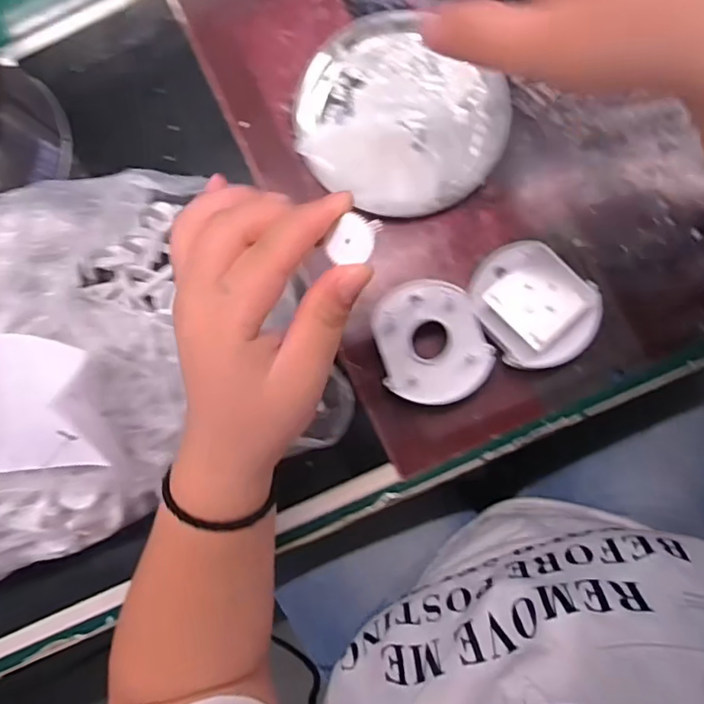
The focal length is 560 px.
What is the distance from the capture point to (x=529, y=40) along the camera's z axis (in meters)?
0.193

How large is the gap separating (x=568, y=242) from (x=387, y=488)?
0.191 metres

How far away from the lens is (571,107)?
0.362 meters

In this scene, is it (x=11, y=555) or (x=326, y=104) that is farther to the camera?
(x=326, y=104)

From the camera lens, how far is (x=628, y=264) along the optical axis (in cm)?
34.8

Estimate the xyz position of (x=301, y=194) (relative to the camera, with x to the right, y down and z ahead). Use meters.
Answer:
(-0.033, -0.102, 0.364)

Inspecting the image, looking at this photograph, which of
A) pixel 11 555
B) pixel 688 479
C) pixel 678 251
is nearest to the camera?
pixel 11 555

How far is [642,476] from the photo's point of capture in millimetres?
541

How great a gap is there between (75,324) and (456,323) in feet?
0.731

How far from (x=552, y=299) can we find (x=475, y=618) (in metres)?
0.176

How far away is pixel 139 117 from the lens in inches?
15.04

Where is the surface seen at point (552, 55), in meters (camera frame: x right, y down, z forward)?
(0.069, -0.101, 0.193)

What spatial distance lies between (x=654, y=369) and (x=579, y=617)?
0.514ft

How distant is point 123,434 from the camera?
32.6cm

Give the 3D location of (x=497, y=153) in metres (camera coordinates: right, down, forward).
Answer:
(0.092, -0.124, 0.353)

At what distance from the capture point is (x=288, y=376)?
0.221 metres

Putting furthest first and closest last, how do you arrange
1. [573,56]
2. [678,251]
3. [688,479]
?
[688,479], [678,251], [573,56]

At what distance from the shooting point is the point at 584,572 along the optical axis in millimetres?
298

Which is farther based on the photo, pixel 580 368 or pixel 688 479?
pixel 688 479

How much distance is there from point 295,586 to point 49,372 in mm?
337

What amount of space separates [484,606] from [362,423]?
12.4 cm

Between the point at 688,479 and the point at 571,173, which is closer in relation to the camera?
the point at 571,173

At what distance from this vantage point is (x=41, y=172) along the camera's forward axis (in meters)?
0.362
